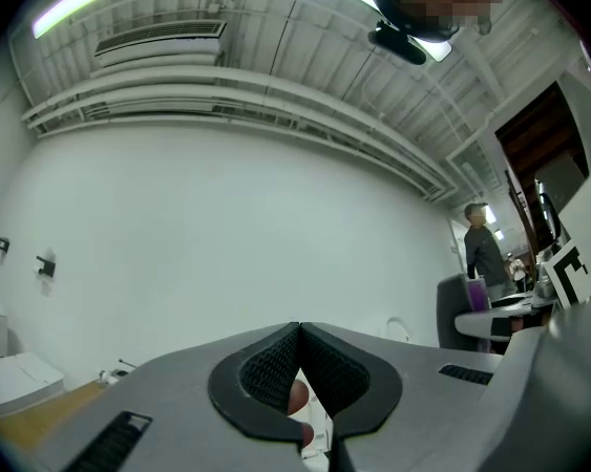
the spot at pixel (412, 287)/the spot at pixel (401, 181) farther from lens: the spot at pixel (401, 181)
the spot at pixel (399, 145) depth from viewpoint: 4.5 feet
the spot at pixel (304, 190)/the spot at pixel (188, 330) closer to camera: the spot at pixel (188, 330)
deeper of the spot at pixel (417, 150) and the spot at pixel (174, 290): the spot at pixel (417, 150)
